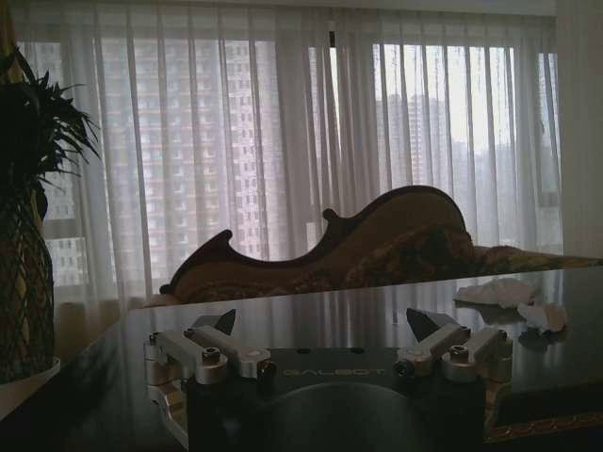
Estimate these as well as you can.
[INFO] sensor-to-wads at pixel (499,293) distance (m): 0.56
[INFO] sensor-to-pixel (499,82) distance (m): 2.81
[INFO] sensor-to-pixel (211,181) distance (m): 2.44
[INFO] sensor-to-pixel (64,215) distance (m): 2.33
[INFO] sensor-to-pixel (82,217) distance (m): 2.34
[INFO] sensor-to-pixel (51,359) distance (m): 1.71
